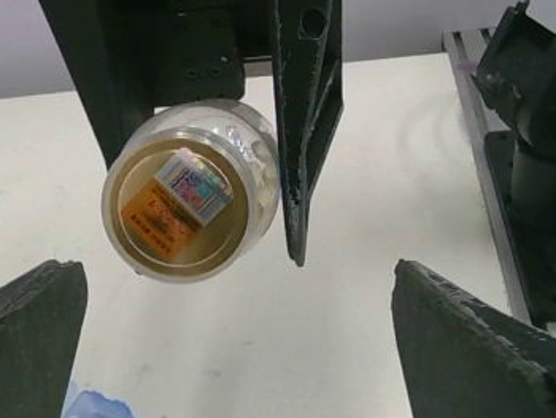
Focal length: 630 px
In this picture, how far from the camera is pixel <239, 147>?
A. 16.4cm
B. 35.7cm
A

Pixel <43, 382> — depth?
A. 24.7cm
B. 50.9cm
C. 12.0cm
C

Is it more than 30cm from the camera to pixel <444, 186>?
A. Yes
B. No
A

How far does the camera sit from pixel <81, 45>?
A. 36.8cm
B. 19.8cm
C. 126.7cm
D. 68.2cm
B

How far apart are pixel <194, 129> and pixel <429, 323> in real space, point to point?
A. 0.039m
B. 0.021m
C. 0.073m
C

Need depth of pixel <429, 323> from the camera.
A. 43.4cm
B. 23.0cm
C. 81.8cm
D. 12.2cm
D

